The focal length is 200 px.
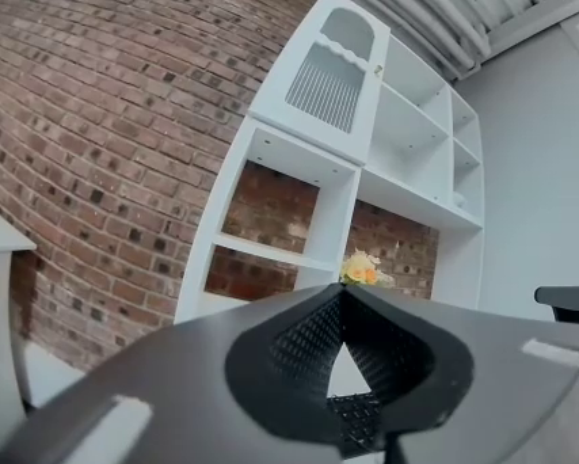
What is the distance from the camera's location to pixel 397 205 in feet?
2.242

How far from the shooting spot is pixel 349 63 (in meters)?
0.442

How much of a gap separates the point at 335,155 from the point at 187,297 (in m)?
0.420

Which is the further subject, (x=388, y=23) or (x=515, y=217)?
(x=388, y=23)

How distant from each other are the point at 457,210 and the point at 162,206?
1014 millimetres

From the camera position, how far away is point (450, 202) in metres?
0.574

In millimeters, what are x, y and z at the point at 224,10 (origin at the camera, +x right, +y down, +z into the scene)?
(-385, -966, 616)

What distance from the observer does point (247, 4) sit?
2.099 feet

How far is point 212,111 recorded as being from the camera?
2.145 ft

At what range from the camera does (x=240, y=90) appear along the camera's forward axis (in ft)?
2.209

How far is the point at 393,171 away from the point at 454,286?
61.4 centimetres

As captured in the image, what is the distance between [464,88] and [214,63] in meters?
1.820

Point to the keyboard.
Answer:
(355,419)

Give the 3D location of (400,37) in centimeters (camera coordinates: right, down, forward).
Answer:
(70.9, -135.8, 86.7)

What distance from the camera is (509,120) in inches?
26.07

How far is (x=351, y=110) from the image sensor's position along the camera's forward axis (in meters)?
0.442

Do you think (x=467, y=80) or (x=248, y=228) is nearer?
(x=248, y=228)

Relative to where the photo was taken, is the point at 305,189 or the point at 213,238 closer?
the point at 213,238
